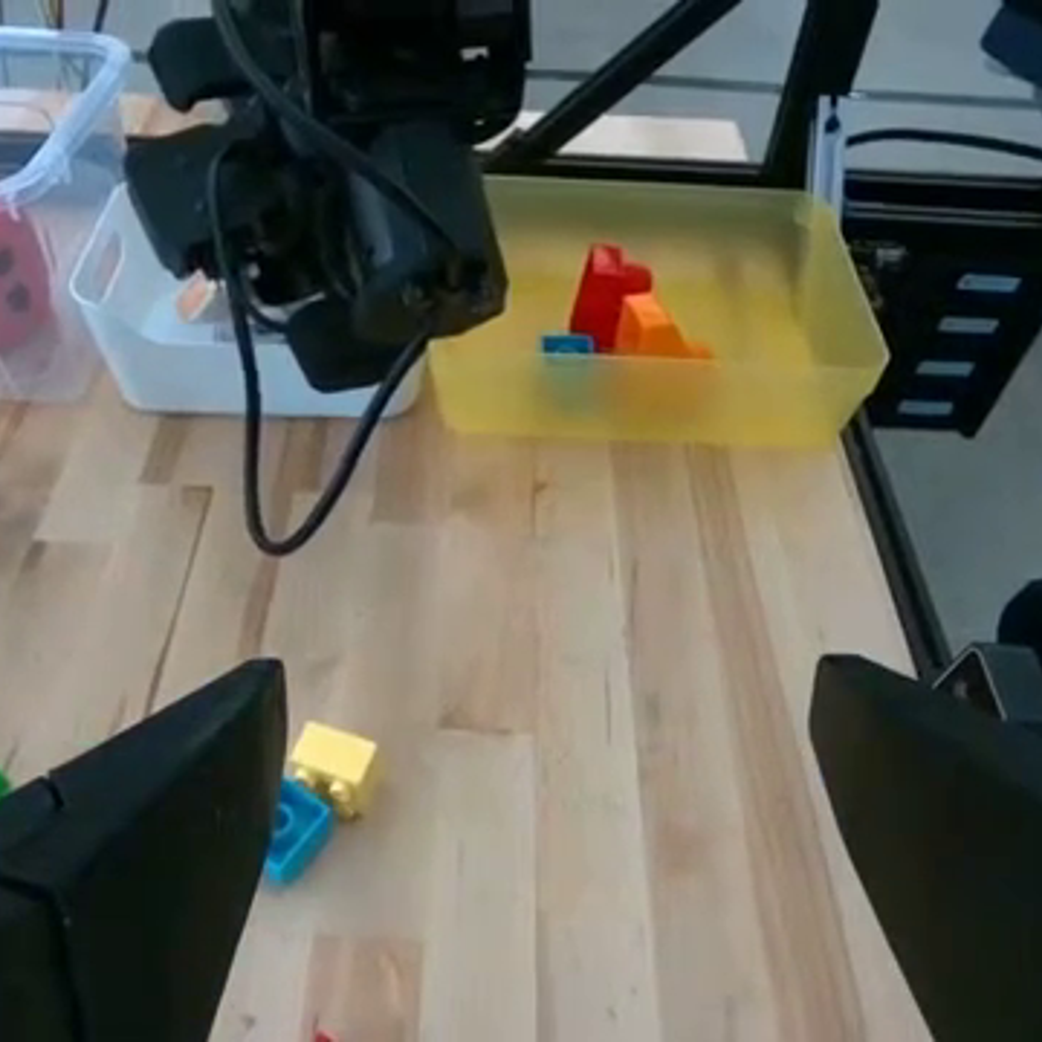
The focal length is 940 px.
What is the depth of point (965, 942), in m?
0.080
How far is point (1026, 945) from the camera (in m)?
0.072
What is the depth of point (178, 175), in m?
0.384
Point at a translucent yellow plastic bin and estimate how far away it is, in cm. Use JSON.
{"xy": [739, 247], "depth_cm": 65.5}
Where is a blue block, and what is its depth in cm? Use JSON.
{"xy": [302, 814], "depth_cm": 37.7}
